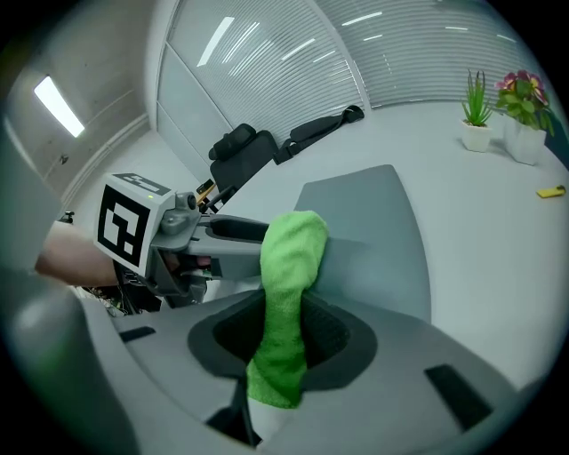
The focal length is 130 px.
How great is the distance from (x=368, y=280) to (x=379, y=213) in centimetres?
7.1

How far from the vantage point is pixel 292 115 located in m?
0.74

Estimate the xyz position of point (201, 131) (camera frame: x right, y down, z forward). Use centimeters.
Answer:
(-99.8, -111.9, 127.8)

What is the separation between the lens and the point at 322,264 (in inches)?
4.70

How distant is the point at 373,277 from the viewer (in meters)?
0.09

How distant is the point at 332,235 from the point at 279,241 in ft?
0.20

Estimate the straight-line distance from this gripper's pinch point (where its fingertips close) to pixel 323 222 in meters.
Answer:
0.07

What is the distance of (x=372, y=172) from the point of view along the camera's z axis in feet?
0.54

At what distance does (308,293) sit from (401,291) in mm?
68

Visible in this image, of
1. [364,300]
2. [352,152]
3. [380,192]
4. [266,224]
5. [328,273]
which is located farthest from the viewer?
[352,152]

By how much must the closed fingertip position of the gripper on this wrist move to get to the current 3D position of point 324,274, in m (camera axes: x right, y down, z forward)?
(0.042, -0.009, 0.006)

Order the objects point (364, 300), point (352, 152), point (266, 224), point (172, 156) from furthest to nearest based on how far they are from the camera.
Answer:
point (172, 156) > point (352, 152) > point (266, 224) > point (364, 300)

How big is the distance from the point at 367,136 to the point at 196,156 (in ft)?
7.88

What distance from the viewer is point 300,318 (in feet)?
0.30

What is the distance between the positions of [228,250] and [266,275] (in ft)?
0.12

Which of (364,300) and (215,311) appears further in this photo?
(364,300)

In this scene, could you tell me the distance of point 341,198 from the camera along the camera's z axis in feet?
0.54

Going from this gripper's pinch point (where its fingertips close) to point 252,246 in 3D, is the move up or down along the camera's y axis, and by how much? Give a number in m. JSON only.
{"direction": "up", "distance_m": 0.033}

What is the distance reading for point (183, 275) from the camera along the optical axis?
0.358 ft

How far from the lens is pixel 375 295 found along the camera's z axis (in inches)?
3.09

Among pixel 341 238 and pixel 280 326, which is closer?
pixel 280 326

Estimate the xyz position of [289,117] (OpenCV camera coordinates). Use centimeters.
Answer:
(3.7, -72.0, 76.4)

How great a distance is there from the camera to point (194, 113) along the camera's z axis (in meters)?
1.06

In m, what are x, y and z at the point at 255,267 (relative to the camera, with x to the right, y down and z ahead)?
(-0.026, 0.039, 0.119)

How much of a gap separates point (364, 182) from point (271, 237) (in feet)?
0.48

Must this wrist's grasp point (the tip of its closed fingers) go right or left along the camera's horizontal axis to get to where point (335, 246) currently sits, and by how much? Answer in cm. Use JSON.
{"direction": "right", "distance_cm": 5.7}

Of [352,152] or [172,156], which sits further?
[172,156]
